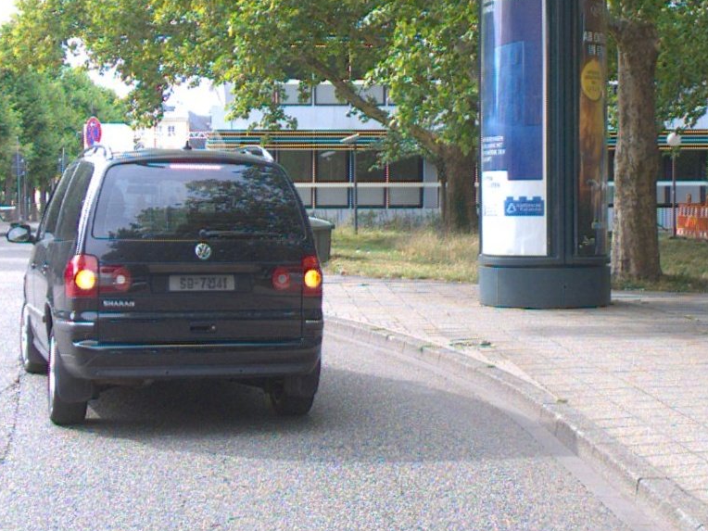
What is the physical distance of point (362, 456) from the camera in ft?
28.6

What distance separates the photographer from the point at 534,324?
14711 mm

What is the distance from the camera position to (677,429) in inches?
348

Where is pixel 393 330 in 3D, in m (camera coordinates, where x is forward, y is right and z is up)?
(14.65, 0.39, -0.60)

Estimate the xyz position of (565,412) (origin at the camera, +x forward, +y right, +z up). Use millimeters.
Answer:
(9518, 1334, -884)

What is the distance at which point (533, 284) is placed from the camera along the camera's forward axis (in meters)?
16.9

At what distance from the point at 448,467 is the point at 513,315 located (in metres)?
7.77

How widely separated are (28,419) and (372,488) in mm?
3193

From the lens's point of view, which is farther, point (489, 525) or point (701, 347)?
point (701, 347)

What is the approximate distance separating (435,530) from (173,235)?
2.91m

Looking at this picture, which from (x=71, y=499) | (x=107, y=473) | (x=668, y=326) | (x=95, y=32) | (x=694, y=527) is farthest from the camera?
(x=95, y=32)

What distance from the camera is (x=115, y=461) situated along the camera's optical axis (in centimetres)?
845

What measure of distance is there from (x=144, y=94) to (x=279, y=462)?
3617 cm

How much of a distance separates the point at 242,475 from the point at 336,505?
34.3 inches

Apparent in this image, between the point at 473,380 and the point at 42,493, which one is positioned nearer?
the point at 42,493

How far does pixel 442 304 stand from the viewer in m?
17.5

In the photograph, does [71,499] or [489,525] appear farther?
[71,499]

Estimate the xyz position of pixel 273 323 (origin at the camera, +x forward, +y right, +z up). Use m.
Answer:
(9.03, -0.48, -0.34)

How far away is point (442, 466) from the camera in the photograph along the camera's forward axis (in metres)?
8.29

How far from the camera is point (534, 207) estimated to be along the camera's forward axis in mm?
16948

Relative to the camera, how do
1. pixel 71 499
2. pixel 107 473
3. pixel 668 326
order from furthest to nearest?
pixel 668 326
pixel 107 473
pixel 71 499

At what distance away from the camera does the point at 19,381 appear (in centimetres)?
1199

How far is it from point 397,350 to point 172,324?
532cm
